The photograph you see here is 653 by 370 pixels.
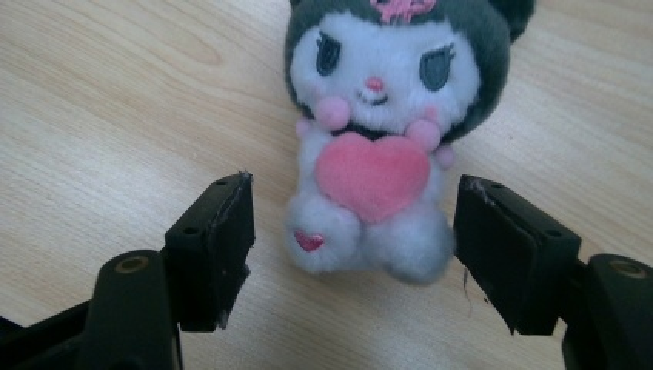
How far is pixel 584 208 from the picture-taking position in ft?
0.477

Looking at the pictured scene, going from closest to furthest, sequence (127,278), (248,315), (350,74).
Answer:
(127,278), (350,74), (248,315)

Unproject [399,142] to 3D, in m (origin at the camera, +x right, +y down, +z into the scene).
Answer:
(0.020, -0.012, 0.093)

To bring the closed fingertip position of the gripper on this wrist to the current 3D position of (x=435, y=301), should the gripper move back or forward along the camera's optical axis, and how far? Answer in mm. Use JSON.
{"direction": "forward", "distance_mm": 29}

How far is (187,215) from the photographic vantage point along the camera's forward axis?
0.244 feet

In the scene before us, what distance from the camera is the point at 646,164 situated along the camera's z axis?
145mm

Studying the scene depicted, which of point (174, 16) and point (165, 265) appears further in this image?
point (174, 16)

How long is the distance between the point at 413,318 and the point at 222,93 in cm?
12.4

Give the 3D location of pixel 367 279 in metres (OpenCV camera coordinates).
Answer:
(0.017, 0.040, 0.141)

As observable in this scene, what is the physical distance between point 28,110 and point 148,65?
5.3 cm

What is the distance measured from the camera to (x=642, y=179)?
14.5 cm

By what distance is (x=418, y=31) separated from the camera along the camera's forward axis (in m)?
0.093

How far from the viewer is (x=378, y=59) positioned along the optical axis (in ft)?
0.307

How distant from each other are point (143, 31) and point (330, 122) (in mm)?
100

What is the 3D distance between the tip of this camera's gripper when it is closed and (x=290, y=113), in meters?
0.051

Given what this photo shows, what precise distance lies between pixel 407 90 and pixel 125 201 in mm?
120

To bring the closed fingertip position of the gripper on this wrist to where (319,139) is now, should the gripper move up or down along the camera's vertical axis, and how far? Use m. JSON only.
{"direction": "up", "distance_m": 0.020}

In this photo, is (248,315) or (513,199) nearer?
(513,199)

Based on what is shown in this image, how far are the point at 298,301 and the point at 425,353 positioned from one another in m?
0.058

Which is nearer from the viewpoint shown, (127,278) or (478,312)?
(127,278)

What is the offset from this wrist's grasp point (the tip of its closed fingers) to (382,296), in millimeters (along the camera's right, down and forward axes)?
(15, 41, 28)

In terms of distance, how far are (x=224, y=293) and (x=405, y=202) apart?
51 mm

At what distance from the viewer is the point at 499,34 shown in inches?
3.78

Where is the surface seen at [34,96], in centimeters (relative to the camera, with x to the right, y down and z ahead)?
(-12.1, -3.7, 13.8)

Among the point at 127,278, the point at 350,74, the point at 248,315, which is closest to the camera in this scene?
the point at 127,278

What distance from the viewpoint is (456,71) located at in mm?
94

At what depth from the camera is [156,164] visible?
13.9 centimetres
